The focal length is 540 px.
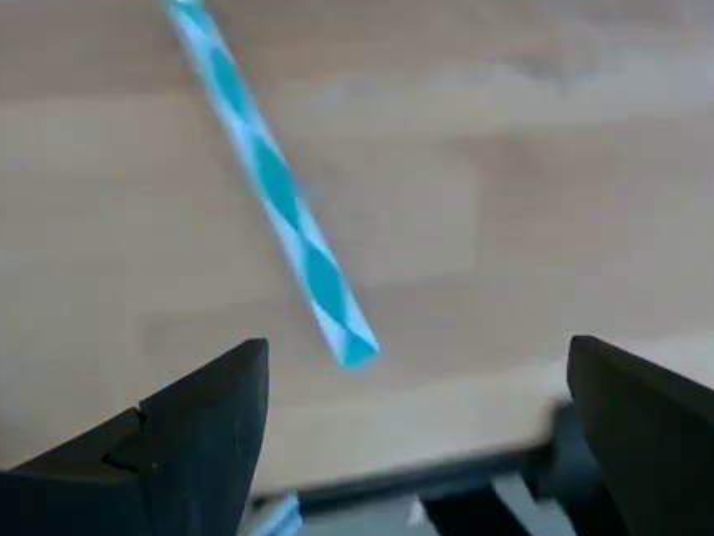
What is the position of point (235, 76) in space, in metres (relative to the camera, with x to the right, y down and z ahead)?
(-0.033, -0.052, 0.146)

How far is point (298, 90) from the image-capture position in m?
0.15

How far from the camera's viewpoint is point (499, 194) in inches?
7.08

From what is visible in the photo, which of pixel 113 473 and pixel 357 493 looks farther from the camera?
pixel 357 493

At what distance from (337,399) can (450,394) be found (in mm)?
47

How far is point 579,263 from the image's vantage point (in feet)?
0.65

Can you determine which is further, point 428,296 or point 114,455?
point 428,296

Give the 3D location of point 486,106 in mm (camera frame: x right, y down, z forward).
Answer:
(40, -50, 164)

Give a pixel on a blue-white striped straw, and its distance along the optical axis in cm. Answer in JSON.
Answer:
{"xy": [268, 174], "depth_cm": 15.7}

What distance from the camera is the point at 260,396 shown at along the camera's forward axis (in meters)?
0.10

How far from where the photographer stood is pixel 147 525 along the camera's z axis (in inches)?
2.42

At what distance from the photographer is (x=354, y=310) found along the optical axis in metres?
0.18

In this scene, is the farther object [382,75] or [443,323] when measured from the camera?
[443,323]

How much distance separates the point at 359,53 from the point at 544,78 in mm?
59

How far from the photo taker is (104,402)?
19.3 centimetres

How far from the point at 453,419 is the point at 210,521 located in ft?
0.54

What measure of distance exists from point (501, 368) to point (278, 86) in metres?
0.14

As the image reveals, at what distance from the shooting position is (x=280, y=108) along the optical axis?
0.507ft
